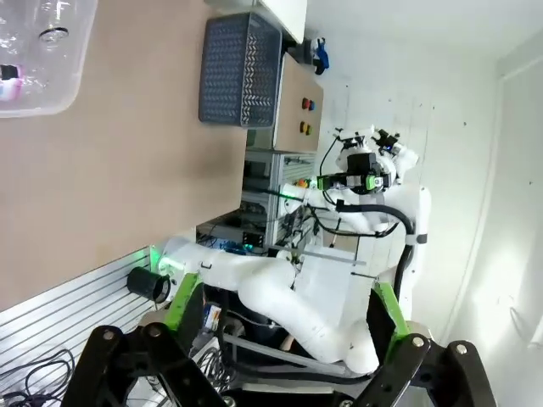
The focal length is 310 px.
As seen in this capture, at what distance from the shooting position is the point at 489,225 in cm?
256.6

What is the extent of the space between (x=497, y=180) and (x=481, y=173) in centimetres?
19.8

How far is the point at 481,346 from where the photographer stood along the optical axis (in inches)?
84.39

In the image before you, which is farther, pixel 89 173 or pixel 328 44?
pixel 328 44

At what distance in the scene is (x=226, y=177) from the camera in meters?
0.953

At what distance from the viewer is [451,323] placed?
2942mm

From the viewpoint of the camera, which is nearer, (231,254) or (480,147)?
(231,254)

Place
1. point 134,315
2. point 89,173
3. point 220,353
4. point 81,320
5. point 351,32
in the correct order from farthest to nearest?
1. point 351,32
2. point 220,353
3. point 134,315
4. point 81,320
5. point 89,173

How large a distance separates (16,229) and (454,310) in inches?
146.68

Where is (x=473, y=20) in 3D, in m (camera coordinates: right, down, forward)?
(1.905, -1.764, 2.050)

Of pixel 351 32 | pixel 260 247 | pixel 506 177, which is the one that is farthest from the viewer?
pixel 351 32

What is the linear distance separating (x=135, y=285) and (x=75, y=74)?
593 mm

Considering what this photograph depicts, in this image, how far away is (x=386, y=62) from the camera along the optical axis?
2.860 m

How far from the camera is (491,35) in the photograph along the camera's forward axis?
2.083m

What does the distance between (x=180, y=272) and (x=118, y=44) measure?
25.60 inches

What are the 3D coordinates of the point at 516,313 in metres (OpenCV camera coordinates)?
(1.930, 0.830, 1.770)

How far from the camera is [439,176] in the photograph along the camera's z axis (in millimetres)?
2852

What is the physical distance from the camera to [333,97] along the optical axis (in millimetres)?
3172

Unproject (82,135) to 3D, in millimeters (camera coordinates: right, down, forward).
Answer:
(-319, -123, 443)

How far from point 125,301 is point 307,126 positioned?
5.285 feet

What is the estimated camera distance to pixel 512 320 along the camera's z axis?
179.2 centimetres

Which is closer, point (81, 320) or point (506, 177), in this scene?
point (81, 320)

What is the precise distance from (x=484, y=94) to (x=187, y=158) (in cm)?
318.2
